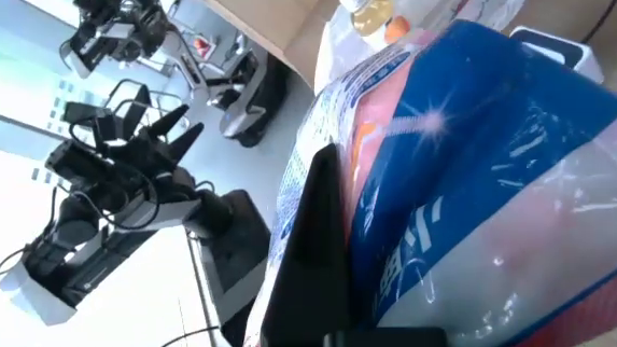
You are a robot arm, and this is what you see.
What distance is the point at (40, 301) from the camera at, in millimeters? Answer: 580mm
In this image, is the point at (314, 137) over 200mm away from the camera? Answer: no
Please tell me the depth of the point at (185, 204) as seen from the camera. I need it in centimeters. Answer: 60.6cm
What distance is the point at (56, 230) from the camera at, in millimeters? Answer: 551mm
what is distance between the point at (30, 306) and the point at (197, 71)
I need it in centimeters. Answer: 161.1cm
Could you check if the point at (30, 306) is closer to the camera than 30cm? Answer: no
